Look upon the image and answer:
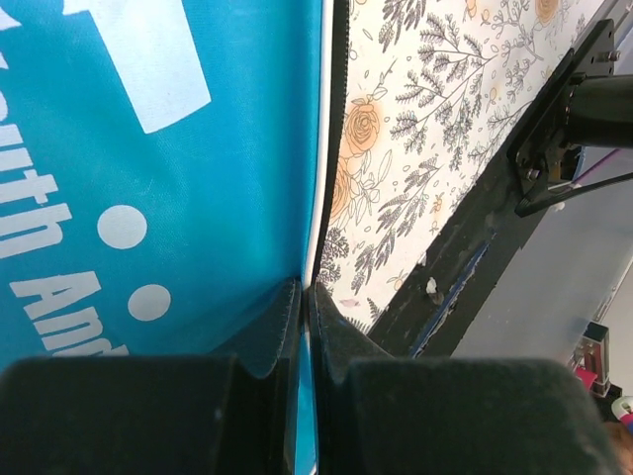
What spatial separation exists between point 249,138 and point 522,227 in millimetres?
346

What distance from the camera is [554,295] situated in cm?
49.7

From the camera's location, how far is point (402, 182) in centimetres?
24.8

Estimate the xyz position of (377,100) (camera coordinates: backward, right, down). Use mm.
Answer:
(-216, 38, -79)

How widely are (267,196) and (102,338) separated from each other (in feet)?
0.253

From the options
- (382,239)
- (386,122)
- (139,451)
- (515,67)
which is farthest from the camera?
(515,67)

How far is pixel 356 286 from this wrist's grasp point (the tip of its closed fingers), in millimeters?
102

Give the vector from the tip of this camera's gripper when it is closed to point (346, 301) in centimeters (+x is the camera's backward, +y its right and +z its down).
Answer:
(-9.4, 2.5, 2.0)

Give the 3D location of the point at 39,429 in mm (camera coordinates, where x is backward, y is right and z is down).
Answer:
(-30, -21, 15)

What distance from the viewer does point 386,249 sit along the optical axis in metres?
0.255

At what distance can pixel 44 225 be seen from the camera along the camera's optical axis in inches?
4.65

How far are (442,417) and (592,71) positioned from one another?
1.538 feet

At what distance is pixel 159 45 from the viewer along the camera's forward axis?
0.113m

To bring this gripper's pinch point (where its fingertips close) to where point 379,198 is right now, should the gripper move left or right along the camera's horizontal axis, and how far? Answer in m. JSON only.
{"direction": "right", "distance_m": 0.045}

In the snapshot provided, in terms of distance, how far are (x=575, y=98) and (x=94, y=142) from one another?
0.392 metres

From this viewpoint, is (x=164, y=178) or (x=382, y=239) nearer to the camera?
(x=164, y=178)

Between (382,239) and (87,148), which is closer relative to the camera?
(87,148)

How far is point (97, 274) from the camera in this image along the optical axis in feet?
0.418

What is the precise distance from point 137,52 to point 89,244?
2.40 inches

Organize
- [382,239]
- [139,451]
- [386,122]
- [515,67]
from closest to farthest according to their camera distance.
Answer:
1. [139,451]
2. [386,122]
3. [382,239]
4. [515,67]

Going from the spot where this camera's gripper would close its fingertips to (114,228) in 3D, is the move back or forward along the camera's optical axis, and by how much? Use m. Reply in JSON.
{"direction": "back", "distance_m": 0.025}

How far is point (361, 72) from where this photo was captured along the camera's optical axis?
20.4cm

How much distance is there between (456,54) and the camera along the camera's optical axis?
249mm

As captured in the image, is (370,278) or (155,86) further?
(370,278)

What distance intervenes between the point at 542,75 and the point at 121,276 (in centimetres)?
36.5

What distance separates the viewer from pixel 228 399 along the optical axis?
3.9cm

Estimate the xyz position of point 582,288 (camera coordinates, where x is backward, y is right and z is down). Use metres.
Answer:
(-0.573, 0.409, 0.071)
